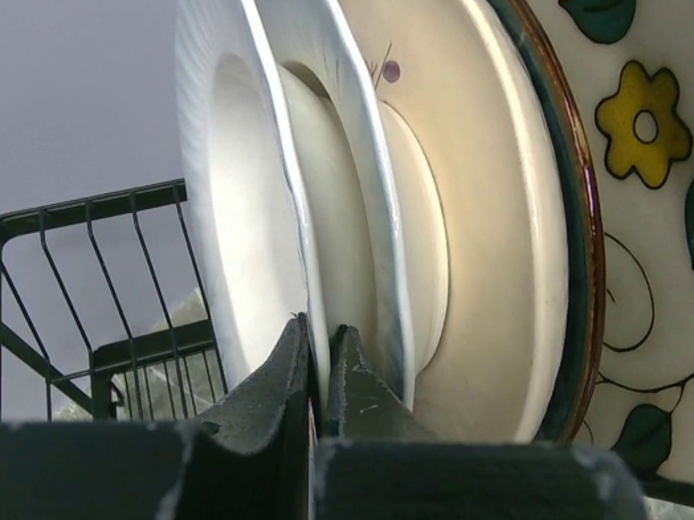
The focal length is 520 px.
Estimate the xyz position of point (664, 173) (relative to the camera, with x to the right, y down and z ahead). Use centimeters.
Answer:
(8.4, -2.3, 13.6)

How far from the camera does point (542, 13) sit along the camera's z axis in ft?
0.553

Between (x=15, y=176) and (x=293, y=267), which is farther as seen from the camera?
(x=15, y=176)

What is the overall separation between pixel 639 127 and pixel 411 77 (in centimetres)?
7.0

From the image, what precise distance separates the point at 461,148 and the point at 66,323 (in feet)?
1.266

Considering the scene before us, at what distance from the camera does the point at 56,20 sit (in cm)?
28.9

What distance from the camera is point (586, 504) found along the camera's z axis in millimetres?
32

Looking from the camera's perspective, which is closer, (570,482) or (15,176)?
(570,482)

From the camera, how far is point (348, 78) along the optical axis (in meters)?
0.126

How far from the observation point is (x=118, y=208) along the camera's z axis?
28.9 centimetres

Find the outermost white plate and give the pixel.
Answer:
(225, 179)

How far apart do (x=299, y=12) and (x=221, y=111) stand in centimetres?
8.0

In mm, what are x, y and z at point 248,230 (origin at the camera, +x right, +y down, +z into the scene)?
(-46, -13, 243)

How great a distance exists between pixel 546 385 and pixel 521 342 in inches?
0.52

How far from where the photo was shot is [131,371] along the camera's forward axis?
482 mm

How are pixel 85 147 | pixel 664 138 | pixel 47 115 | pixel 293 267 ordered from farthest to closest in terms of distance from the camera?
pixel 85 147 > pixel 47 115 > pixel 293 267 > pixel 664 138

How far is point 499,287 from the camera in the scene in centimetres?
13.6

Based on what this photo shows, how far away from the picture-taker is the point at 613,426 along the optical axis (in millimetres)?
169
